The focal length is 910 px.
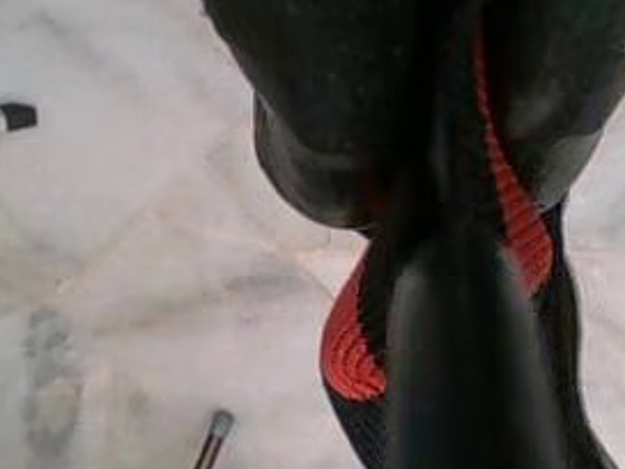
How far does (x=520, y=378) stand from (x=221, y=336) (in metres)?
1.000

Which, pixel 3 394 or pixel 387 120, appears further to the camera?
pixel 3 394

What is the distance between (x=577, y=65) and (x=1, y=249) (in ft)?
3.470

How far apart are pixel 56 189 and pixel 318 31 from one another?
3.212 ft

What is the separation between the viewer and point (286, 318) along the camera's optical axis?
101.1 centimetres

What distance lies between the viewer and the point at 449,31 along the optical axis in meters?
0.064

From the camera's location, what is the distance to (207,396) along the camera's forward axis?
109.1cm

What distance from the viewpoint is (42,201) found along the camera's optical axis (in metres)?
1.011

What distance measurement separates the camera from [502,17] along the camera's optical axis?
6.5 cm

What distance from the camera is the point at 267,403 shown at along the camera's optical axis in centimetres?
107.7

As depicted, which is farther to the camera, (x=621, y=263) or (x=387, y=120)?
(x=621, y=263)

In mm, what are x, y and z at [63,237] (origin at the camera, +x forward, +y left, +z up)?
(1027, 277, -4)

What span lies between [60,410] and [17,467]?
0.140 m

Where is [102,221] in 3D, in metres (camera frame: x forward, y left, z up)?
(1.005, 0.228, 0.014)

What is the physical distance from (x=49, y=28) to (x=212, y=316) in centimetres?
34.6

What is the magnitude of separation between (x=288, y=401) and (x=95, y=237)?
0.946 feet

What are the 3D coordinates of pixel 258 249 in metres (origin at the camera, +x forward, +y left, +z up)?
(0.977, 0.058, -0.016)

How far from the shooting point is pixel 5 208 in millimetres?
1025

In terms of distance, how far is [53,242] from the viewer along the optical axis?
1031mm

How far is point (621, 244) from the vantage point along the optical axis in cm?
87.4
